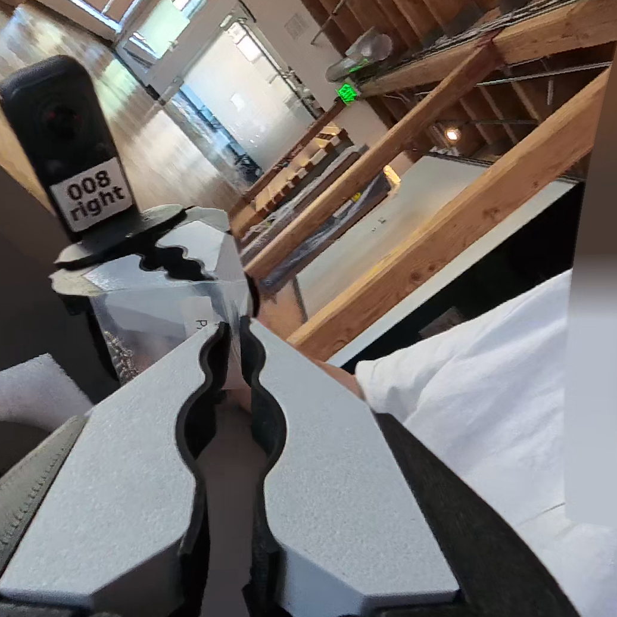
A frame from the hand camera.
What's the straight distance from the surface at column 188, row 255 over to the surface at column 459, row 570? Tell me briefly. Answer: Close to 15.5 cm.
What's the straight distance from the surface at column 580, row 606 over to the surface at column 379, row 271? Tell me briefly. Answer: Close to 223.5 cm.
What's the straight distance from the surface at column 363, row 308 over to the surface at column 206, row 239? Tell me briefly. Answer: Close to 222.7 cm.
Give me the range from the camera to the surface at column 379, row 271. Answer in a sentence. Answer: It's 244.7 cm away.
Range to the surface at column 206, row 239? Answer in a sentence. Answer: It's about 20.6 cm away.
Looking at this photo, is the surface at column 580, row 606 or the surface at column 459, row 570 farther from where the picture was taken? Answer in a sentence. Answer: It's the surface at column 580, row 606.
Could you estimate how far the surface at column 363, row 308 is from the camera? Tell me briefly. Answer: Estimated at 241.3 cm.
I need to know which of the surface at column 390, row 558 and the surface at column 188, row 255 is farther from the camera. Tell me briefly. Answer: Farther: the surface at column 188, row 255
